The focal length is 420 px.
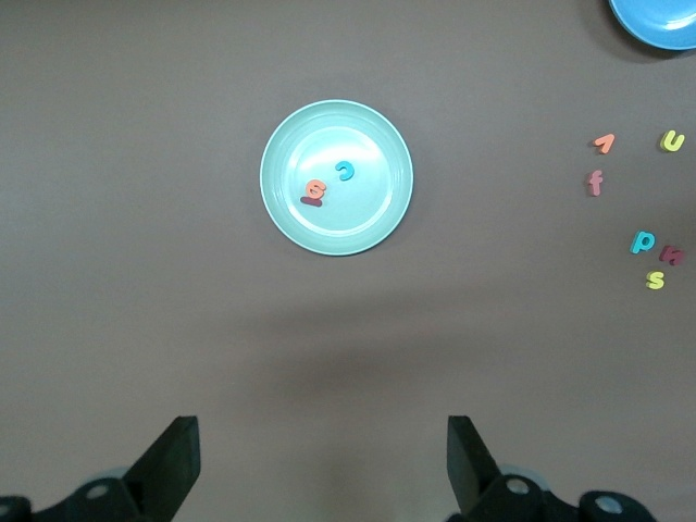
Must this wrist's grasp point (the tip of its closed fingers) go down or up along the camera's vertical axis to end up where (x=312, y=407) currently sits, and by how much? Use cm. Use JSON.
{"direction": "down", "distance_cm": 14.5}

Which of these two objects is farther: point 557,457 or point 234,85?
point 557,457

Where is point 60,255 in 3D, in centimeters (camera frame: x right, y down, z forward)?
(-40.7, -1.5, 58.4)

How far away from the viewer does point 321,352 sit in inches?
23.73

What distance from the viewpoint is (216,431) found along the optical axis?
62.2cm

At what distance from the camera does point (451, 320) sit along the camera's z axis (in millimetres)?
595

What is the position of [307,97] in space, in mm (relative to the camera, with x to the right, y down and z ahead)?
(-58, -222, 553)

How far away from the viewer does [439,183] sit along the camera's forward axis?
56.8 centimetres

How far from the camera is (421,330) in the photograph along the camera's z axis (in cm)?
59.7

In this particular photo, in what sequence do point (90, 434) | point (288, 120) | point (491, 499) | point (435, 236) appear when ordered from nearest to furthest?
point (491, 499), point (288, 120), point (435, 236), point (90, 434)

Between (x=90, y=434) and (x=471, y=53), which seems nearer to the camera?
(x=471, y=53)

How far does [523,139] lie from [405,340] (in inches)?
12.50

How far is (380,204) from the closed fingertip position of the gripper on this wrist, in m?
0.43

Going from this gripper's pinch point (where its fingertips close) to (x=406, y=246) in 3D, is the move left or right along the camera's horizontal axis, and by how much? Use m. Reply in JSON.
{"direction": "right", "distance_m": 0.086}

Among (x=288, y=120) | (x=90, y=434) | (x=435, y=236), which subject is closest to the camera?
(x=288, y=120)

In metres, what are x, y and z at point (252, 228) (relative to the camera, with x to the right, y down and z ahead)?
(-0.135, -0.051, 0.578)

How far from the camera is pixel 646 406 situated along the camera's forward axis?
0.61 m

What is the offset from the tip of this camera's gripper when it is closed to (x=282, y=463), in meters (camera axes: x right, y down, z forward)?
(-0.093, 0.235, 0.464)

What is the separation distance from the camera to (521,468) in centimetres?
62.8

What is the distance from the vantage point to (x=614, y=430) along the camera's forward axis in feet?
2.03

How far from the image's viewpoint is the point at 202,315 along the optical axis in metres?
0.60

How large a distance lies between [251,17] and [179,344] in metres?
0.45

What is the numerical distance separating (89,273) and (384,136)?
45.0 cm

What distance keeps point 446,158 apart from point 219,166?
305 mm

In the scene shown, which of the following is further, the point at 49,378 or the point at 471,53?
the point at 49,378

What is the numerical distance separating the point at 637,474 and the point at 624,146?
0.48 metres

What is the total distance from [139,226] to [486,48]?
0.52 m
